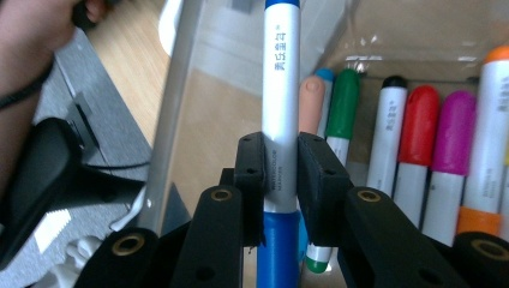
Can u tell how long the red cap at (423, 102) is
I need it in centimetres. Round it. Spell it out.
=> Five centimetres.
